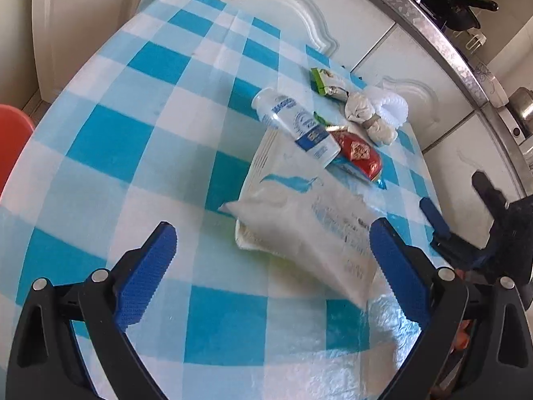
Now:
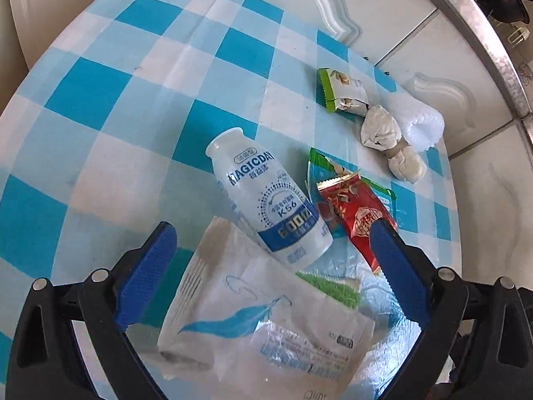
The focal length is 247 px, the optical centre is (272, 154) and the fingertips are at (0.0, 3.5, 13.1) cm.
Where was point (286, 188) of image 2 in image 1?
[308, 114]
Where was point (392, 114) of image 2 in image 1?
[367, 96]
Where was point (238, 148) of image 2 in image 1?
[274, 97]
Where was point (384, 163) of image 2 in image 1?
[364, 133]
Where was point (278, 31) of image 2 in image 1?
[279, 43]
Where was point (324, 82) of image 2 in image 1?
[316, 77]
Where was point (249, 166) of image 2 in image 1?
[284, 103]
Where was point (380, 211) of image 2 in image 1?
[366, 146]
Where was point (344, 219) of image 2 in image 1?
[344, 148]
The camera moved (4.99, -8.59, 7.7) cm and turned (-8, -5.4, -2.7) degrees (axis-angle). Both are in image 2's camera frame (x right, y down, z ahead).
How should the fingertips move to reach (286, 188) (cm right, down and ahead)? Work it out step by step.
In image 1: (308, 114)
Lens distortion: small
Corrected for the turn = (308, 114) rotated by (8, 5.4, 2.7) degrees = (337, 79)
Disparity in y = 79 − 188 = -109 px
Pixels from centre = 79 − 154 = -75 px
Depth = (focal length × move down − pixels from centre × move ahead) ÷ disparity = (247 × (-8.59) − (-75) × 7.7) ÷ (-109) = (-2121.73 − (-577.5)) ÷ (-109) = -1544.23 ÷ (-109) = 14.2 cm
Right of the camera = (x − centre x) × depth ÷ focal length = (286 − 272) × 14.2 ÷ 247 = 0.8 cm
Down from the camera = (y − centre y) × depth ÷ focal length = (188 − 154) × 14.2 ÷ 247 = 2.0 cm
From the fingertips = (right, down, depth) − fingertips = (0.8, 2.0, 14.2) − (0.0, 3.5, 13.1) = (0.8, -1.5, 1.1) cm
Would closing now pinch that exact spot? maybe
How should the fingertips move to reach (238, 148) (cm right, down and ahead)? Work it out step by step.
In image 1: (274, 97)
Lens distortion: small
Corrected for the turn = (274, 97) rotated by (8, 5.4, 2.7) degrees = (302, 59)
Disparity in y = 59 − 148 = -89 px
Pixels from centre = 59 − 154 = -95 px
Depth = (focal length × move down − pixels from centre × move ahead) ÷ disparity = (247 × (-8.59) − (-95) × 7.7) ÷ (-89) = (-2121.73 − (-731.5)) ÷ (-89) = -1390.23 ÷ (-89) = 15.6 cm
Right of the camera = (x − centre x) × depth ÷ focal length = (238 − 272) × 15.6 ÷ 247 = -2.1 cm
Down from the camera = (y − centre y) × depth ÷ focal length = (148 − 154) × 15.6 ÷ 247 = -0.4 cm
From the fingertips = (right, down, depth) − fingertips = (-2.1, -0.4, 15.6) − (0.0, 3.5, 13.1) = (-2.1, -3.9, 2.5) cm
Would closing now pinch that exact spot? no
